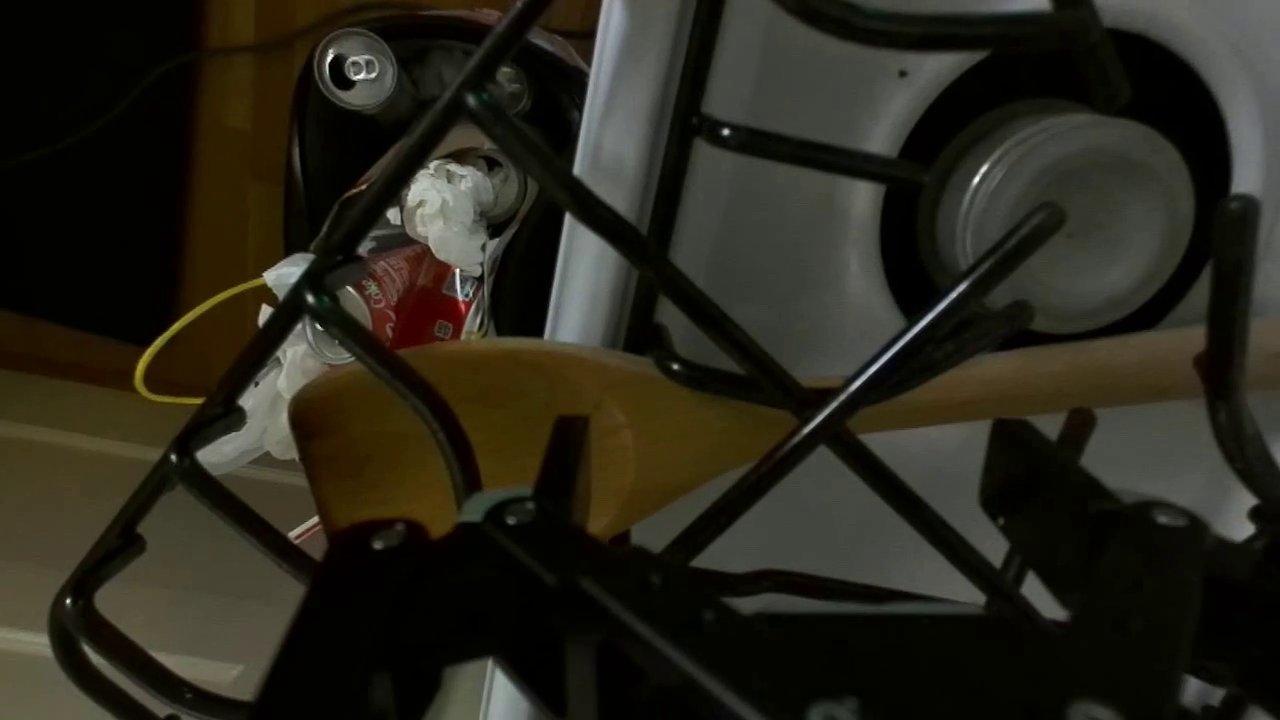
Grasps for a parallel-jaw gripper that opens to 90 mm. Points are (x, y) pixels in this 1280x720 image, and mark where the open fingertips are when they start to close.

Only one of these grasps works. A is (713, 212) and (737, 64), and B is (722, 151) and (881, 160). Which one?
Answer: A

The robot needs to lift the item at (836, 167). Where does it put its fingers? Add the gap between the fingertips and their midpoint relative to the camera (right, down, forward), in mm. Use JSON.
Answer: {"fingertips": [[778, 209], [807, 95]], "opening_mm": 29, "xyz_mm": [38, -54, 190]}

